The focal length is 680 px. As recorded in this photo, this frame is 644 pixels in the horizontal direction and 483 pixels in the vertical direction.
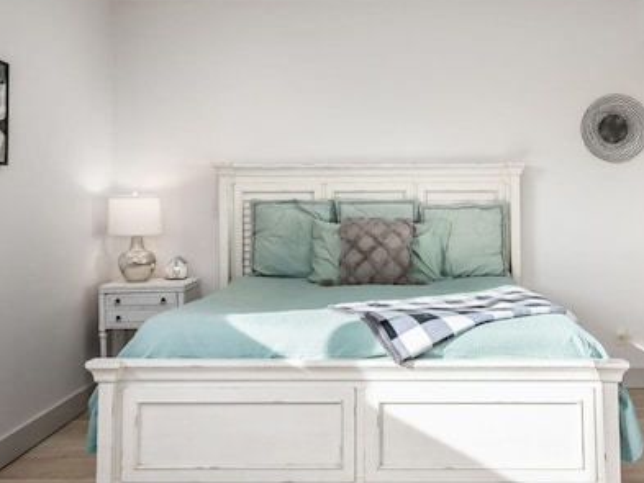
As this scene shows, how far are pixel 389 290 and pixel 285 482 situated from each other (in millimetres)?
1181

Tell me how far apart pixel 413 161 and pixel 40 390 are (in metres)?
2.52

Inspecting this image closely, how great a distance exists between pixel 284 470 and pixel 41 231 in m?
1.93

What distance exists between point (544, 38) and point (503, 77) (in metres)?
0.37

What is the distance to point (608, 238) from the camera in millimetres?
4312

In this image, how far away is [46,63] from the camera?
3736mm

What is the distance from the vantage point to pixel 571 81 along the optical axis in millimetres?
4302

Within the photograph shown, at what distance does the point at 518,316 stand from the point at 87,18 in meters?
3.18

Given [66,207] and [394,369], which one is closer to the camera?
[394,369]

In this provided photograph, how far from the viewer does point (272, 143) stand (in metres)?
4.52

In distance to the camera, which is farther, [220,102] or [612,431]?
[220,102]

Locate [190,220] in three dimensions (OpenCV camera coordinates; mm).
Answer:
(-850, -143, 4593)

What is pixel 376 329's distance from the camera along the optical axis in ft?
8.42

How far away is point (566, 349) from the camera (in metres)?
2.45

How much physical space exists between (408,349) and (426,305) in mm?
410

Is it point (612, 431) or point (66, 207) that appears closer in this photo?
point (612, 431)

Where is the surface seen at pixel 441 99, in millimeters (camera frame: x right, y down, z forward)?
(787, -937, 4399)

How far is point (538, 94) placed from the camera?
4323 millimetres

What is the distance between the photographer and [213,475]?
102 inches

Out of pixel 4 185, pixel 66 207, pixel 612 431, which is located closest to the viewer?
pixel 612 431

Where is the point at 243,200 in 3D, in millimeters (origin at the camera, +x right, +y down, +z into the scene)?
(-499, -266, 4470)

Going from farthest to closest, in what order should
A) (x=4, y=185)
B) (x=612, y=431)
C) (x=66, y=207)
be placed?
(x=66, y=207) → (x=4, y=185) → (x=612, y=431)

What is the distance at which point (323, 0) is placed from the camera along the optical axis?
4.44 metres
